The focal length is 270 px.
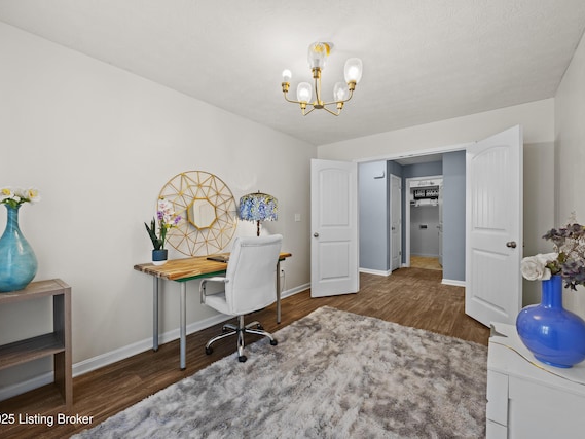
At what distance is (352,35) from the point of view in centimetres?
177

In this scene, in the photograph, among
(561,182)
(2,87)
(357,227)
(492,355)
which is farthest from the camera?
(357,227)

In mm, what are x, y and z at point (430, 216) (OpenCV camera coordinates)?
(3953, -89, 7378)

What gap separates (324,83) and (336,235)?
2126 millimetres

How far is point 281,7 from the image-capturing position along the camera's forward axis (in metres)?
1.55

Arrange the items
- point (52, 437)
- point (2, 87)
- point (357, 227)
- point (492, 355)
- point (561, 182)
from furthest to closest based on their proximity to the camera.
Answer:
point (357, 227)
point (561, 182)
point (2, 87)
point (52, 437)
point (492, 355)

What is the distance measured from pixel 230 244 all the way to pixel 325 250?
55.1 inches

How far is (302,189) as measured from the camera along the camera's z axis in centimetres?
419

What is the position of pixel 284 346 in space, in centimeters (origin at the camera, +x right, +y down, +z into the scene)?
(-6, 112, 235)

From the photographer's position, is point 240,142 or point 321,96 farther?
point 240,142

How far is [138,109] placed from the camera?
2402mm

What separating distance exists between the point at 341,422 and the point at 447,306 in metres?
2.51

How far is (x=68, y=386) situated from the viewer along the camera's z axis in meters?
1.68

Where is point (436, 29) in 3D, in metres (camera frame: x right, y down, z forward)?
(0.94, -1.24, 1.68)

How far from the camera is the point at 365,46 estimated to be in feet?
6.19

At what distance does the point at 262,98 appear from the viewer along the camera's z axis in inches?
110

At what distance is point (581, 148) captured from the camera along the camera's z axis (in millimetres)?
1741

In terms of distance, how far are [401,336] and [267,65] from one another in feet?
8.80

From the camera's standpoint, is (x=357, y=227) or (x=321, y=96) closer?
(x=321, y=96)

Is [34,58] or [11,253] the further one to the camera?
[34,58]

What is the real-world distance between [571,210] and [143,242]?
11.7 feet

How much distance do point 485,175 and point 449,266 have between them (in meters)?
2.29

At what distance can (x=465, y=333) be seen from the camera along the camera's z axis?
8.27 feet
